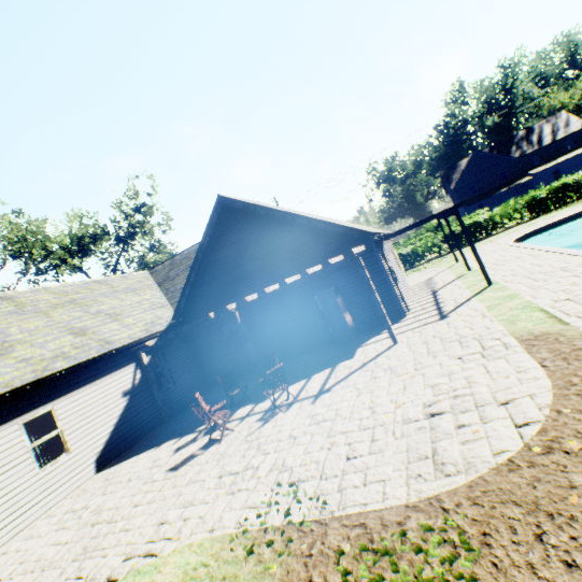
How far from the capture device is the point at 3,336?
1207 centimetres

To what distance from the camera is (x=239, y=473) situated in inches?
273

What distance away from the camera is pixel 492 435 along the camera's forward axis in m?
4.80

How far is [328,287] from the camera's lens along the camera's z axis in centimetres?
1438

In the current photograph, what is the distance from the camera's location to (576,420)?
14.4ft

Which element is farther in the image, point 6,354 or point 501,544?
point 6,354

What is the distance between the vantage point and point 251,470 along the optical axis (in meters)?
6.85

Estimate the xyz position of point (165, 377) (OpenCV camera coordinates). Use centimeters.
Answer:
(-558, 378, 1546)

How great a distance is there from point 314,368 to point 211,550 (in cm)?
731

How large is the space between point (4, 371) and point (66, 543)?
5.68 m

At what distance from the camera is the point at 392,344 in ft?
35.4

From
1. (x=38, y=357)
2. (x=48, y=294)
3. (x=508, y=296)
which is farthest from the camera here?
(x=48, y=294)

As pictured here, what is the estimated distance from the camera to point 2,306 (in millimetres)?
14110

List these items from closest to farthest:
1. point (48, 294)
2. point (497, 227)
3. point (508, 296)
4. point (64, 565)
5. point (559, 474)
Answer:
point (559, 474) → point (64, 565) → point (508, 296) → point (48, 294) → point (497, 227)

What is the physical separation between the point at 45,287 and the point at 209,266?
8.37 meters

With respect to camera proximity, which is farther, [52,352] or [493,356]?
[52,352]

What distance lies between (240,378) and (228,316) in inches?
112

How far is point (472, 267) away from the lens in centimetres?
1769

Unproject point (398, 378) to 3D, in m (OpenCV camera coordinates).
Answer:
(2.47, 1.98, 8.06)

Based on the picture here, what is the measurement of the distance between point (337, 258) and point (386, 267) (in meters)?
3.42

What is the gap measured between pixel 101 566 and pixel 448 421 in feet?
20.0

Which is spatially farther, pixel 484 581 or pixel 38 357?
pixel 38 357

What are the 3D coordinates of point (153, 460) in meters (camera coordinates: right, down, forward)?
(-3.89, 4.76, 9.97)
